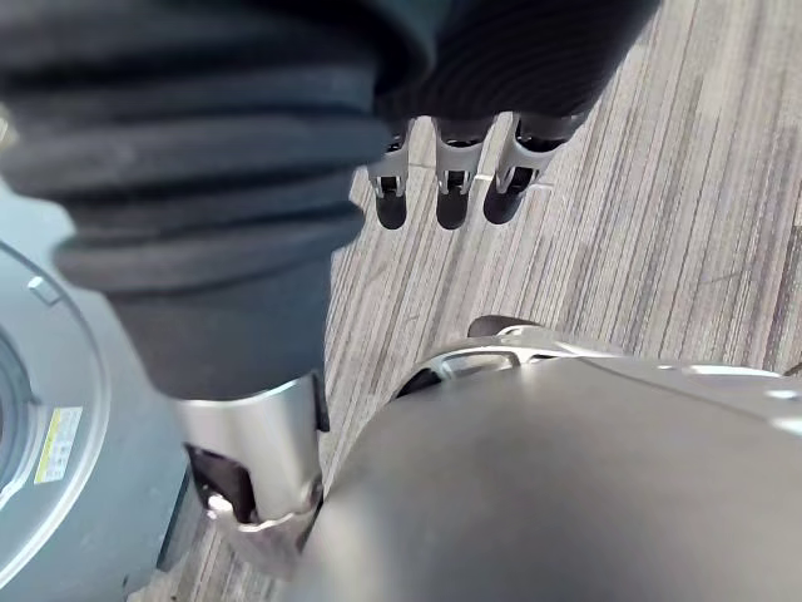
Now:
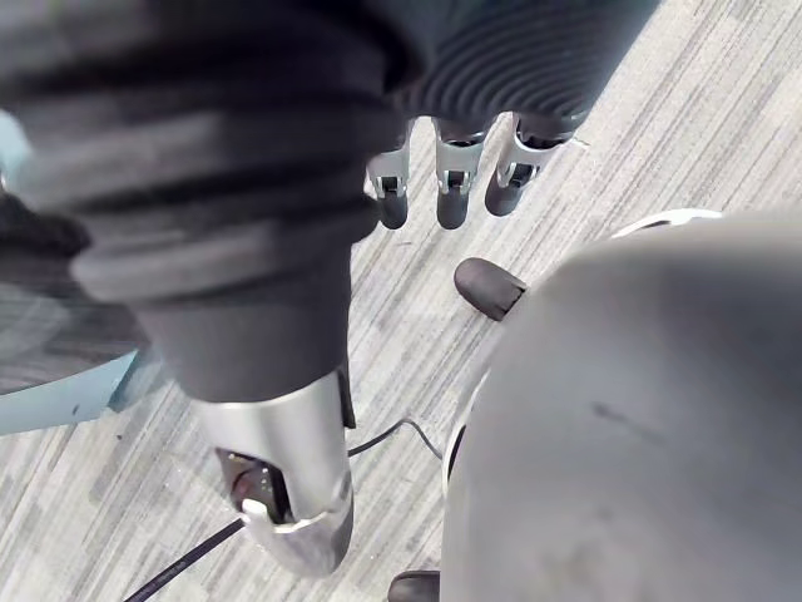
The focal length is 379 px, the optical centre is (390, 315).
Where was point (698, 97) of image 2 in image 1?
[635, 116]
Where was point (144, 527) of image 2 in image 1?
out of view
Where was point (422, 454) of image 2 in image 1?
hidden
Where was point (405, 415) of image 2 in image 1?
hidden
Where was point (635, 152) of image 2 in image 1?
[597, 178]
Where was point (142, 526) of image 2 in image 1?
out of view
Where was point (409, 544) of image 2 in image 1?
out of view
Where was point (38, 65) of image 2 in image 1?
on the gripper
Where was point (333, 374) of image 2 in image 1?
on the gripper
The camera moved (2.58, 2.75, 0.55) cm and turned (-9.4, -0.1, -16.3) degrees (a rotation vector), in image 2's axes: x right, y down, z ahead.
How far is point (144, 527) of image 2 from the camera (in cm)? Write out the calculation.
Same point in image 1: out of view, so can't triangulate
Depth by eye ≈ 68.3 cm
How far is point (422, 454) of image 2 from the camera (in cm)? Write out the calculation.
Same point in image 1: hidden, so can't triangulate
Depth by eye ≈ 55.8 cm
